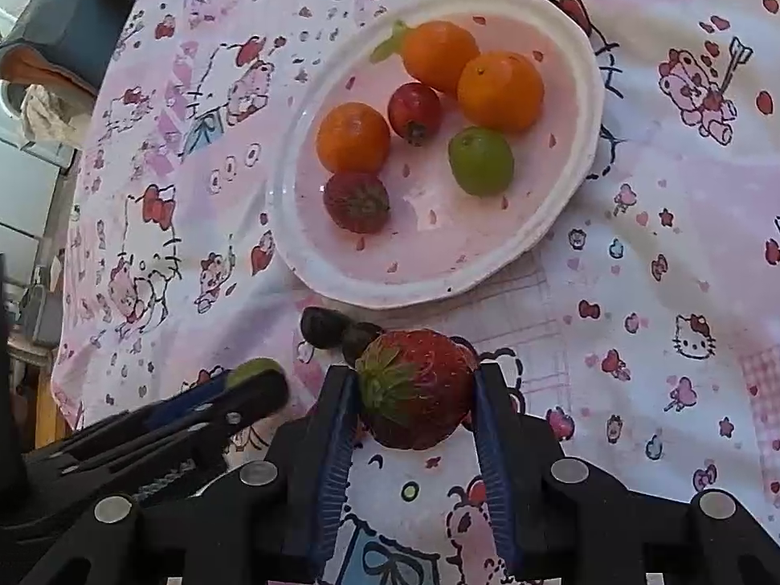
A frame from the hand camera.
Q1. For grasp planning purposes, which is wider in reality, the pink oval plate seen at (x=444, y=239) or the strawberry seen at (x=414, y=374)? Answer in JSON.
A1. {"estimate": "pink oval plate"}

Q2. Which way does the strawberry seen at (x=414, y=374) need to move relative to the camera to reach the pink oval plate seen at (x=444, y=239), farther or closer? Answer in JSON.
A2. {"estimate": "farther"}

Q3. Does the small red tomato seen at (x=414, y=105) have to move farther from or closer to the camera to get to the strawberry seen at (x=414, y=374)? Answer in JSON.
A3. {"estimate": "closer"}

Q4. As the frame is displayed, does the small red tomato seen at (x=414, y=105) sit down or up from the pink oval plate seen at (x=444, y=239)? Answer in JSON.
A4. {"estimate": "up"}

